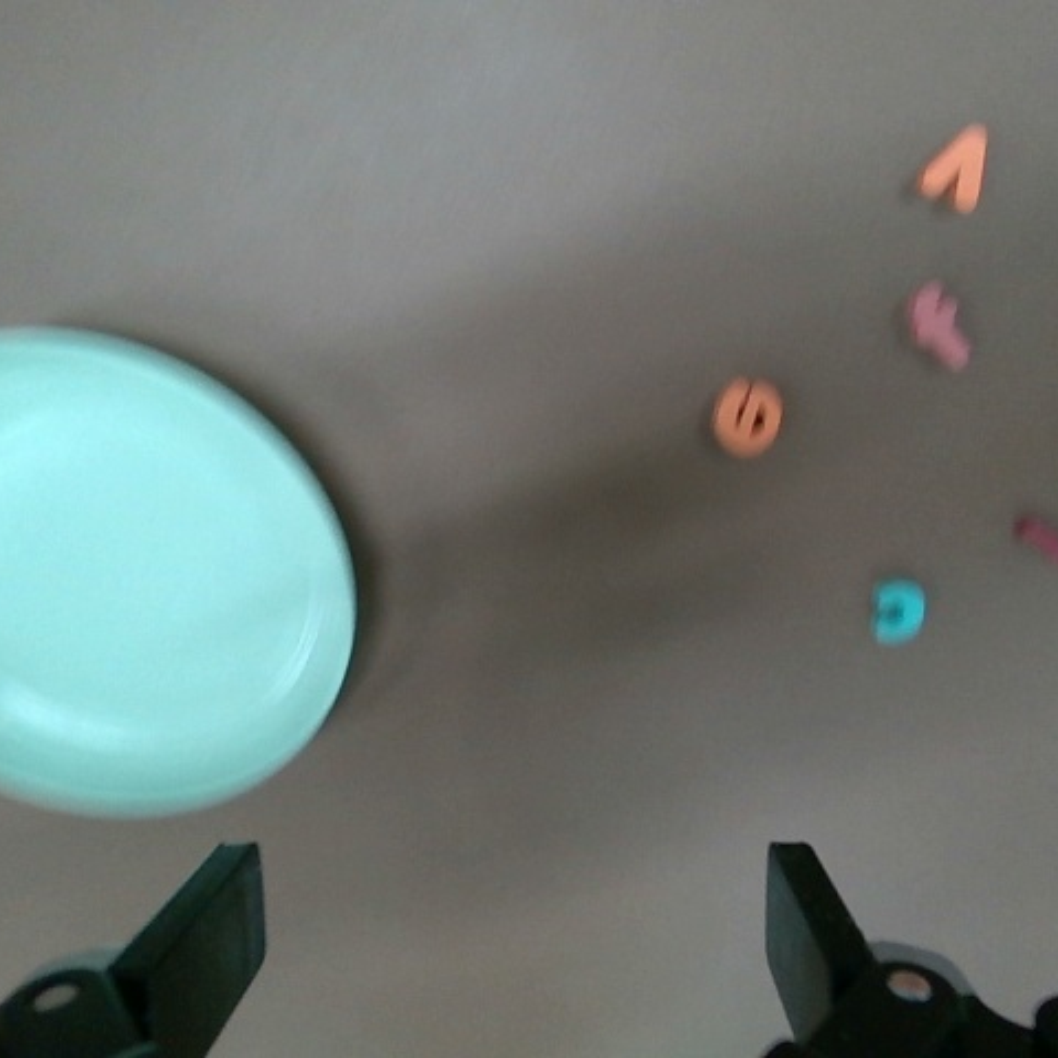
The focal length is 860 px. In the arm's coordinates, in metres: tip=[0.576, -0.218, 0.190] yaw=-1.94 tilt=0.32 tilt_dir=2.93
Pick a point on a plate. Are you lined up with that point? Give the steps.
Plate: pixel (106, 567)
Spot straight below the gripper: (518, 503)
Error right in the picture ≈ -0.163 m
Error up in the picture ≈ -0.016 m
Picture right, in the arm's axes = (cos(yaw), sin(yaw)) = (cos(-1.94), sin(-1.94)) = (-0.361, -0.933)
Picture up, in the arm's axes = (-sin(yaw), cos(yaw)) = (0.933, -0.361)
Move = error right * picture right + error up * picture up = -0.163 * (-0.361, -0.933) + (-0.016) * (0.933, -0.361) = (0.044, 0.158) m
New position = tip + move = (0.576, -0.218) + (0.044, 0.158) = (0.620, -0.060) m
Length of the move = sqrt(0.044^2 + 0.158^2) = 0.164 m
Lined up (within 0.02 m)? 0.164 >= 0.02, so no
